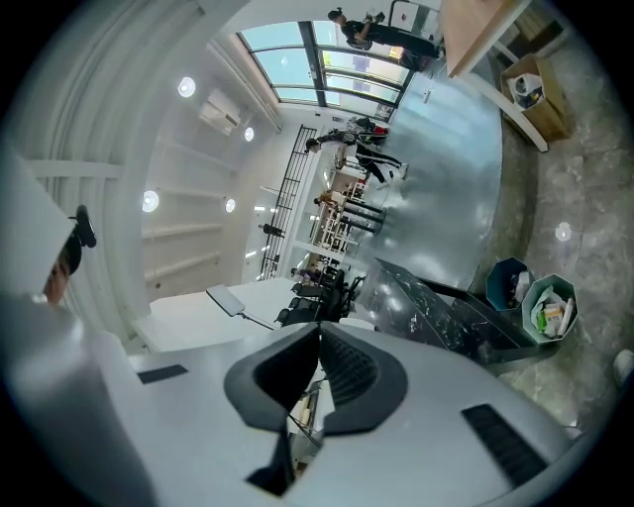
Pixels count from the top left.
Operator: Out of the spot at (368, 218) and the spot at (262, 193), which is closer in? Tell me briefly.
Robot: The spot at (368, 218).
Operator: Give the depth of the spot at (389, 225) relative to the camera. Tell me briefly.
Robot: About 2.31 metres from the camera.
Operator: What's the distance to the spot at (235, 140) from the camera position? Answer in a sentence.
Robot: I'd estimate 4.45 metres.
Operator: Depth reading at the spot at (262, 321)? Tell me briefly.
Robot: Around 1.52 metres.
Operator: Is it the case that the spot at (384, 282) is closer to the camera than the spot at (299, 256)?
Robot: Yes
Operator: Next, the distance between the spot at (262, 193) and the spot at (389, 225). Tell me briefly.
Robot: Just about 5.33 metres.
